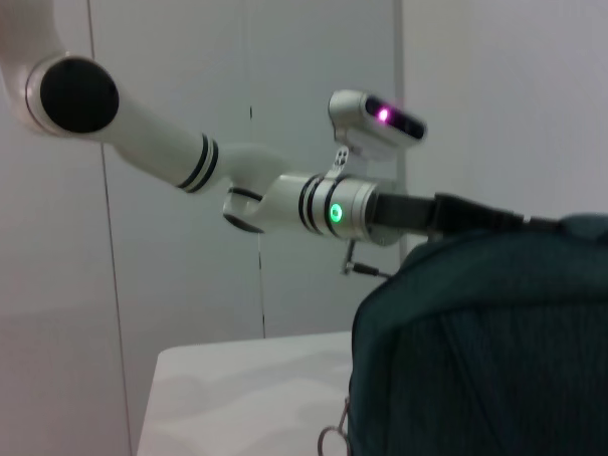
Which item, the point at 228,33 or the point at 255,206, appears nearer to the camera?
the point at 255,206

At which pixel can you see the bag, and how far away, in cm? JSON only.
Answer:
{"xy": [479, 357], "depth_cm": 27.0}

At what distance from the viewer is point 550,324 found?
270 mm

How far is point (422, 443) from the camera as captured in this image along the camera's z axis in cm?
28.4

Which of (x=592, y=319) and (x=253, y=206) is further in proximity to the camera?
(x=253, y=206)

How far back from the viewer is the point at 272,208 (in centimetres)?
57.5

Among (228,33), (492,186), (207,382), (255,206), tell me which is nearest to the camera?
(255,206)

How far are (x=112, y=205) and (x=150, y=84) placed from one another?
31.3cm

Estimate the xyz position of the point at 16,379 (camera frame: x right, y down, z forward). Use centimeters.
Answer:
(-74.6, 39.3, 159.5)

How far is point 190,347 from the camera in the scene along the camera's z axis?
0.866 metres

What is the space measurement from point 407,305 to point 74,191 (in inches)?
53.71

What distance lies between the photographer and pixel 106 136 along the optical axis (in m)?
0.522

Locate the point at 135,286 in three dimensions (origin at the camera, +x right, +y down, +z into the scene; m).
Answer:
(-0.430, 0.150, 1.557)

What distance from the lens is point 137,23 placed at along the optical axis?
1394 millimetres

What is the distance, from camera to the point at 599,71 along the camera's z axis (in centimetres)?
76.2

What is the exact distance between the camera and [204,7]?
1397mm

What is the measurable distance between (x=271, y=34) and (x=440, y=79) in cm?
42.7

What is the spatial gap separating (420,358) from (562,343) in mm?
62
